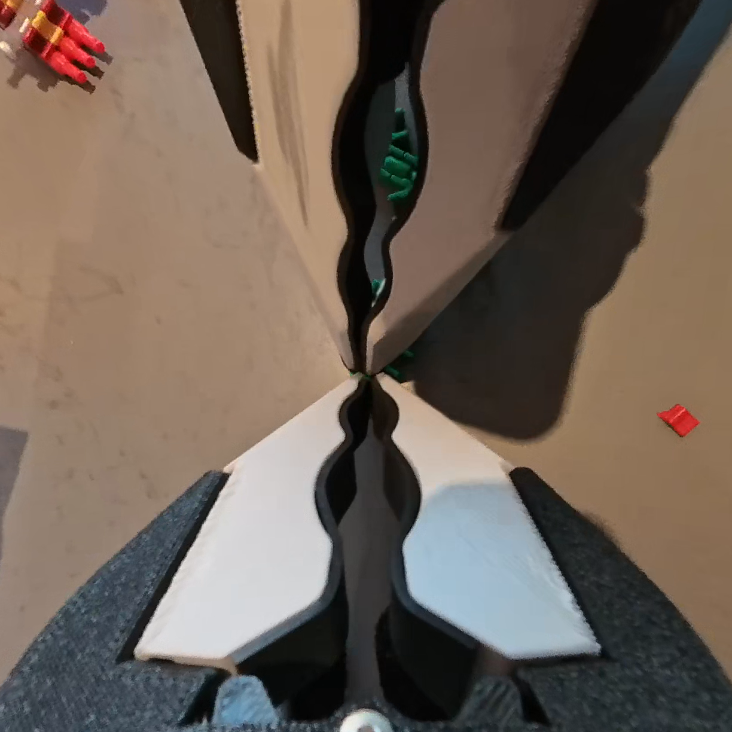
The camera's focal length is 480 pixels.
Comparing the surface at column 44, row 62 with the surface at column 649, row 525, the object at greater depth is the surface at column 44, row 62.
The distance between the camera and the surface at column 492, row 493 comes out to 9 centimetres.
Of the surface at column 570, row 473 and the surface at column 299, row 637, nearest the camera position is the surface at column 299, row 637.
